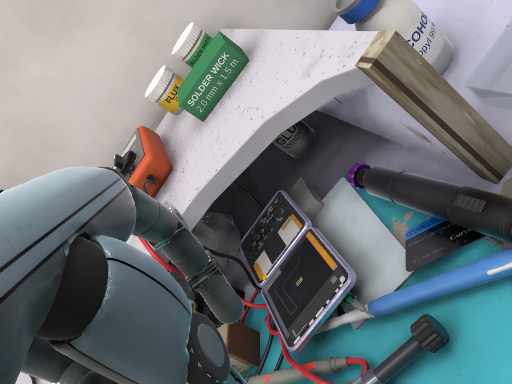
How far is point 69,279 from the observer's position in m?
0.096

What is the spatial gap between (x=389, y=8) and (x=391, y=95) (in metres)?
0.139

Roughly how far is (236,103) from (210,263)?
0.197m

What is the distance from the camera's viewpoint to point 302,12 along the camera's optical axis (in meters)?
0.631

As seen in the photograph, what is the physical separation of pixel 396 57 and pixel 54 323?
0.207 m

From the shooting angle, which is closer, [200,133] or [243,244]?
[200,133]

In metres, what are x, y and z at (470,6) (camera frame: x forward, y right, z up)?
(0.398, 0.196, 0.169)

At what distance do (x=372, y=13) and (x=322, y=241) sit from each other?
0.190m

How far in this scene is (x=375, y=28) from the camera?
0.357 meters

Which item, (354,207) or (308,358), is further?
(354,207)

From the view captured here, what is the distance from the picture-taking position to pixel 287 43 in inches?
13.78

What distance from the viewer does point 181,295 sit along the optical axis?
0.395 feet

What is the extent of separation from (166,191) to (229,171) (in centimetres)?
10.6

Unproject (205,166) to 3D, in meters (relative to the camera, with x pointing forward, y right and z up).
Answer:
(0.363, -0.042, 0.021)

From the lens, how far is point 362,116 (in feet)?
1.234

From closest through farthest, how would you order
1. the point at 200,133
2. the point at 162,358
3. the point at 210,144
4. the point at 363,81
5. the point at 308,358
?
the point at 162,358 < the point at 363,81 < the point at 308,358 < the point at 210,144 < the point at 200,133

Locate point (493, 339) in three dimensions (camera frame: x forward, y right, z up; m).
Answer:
(0.237, 0.129, -0.080)

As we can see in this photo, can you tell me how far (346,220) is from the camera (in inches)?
15.00

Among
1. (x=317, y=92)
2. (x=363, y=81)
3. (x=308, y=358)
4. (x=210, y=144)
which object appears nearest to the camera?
(x=363, y=81)

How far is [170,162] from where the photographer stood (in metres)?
0.436

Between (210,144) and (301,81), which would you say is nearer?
(301,81)

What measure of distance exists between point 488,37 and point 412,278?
0.701ft

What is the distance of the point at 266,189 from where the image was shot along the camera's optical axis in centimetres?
54.1
